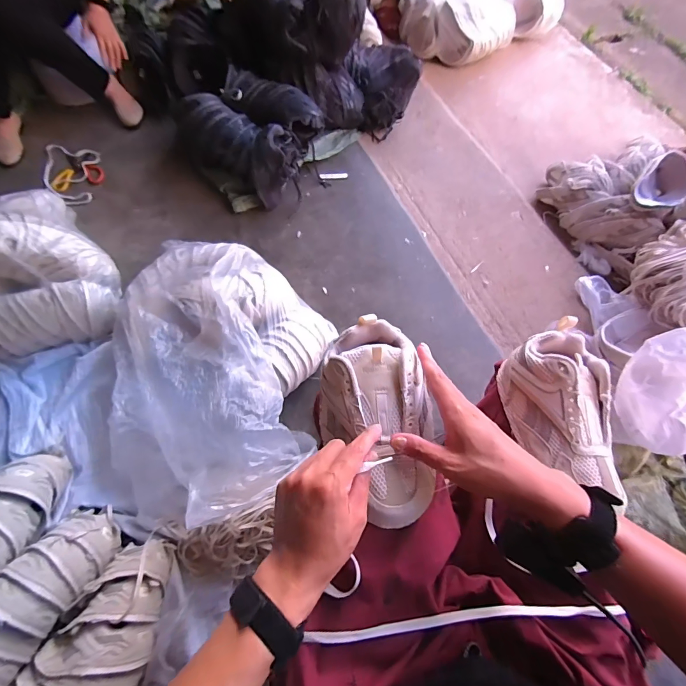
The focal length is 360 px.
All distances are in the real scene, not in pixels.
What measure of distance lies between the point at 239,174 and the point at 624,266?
115.7 cm

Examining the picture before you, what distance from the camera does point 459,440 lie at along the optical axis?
0.33m

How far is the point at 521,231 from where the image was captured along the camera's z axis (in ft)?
3.58

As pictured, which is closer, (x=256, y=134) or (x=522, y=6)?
(x=256, y=134)

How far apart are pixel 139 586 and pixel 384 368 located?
2.089ft

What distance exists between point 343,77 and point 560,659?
4.619 feet

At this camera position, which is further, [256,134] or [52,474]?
[256,134]

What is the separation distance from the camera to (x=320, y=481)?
0.31 meters

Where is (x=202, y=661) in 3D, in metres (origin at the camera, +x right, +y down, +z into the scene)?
(-0.104, 0.236, 0.265)

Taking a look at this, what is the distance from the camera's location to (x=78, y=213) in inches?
43.35

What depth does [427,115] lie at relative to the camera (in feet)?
4.21

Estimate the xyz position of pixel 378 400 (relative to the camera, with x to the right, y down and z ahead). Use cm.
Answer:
(3.7, 6.0, 37.8)

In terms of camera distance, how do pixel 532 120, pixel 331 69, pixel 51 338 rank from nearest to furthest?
pixel 51 338 → pixel 331 69 → pixel 532 120

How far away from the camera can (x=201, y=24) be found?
125.4cm

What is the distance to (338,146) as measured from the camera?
3.964 ft

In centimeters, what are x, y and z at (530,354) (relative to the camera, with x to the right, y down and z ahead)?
(22.7, 1.4, 43.3)

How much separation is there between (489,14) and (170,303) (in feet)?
5.00

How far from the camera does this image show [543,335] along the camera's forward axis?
44.6 cm

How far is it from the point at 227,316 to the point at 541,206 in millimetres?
1076

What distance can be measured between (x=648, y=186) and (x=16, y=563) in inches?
66.06

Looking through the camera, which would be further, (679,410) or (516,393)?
(679,410)

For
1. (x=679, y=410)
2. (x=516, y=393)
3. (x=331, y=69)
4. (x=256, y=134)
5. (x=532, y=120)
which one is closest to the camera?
(x=516, y=393)

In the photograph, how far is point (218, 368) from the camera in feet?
2.37
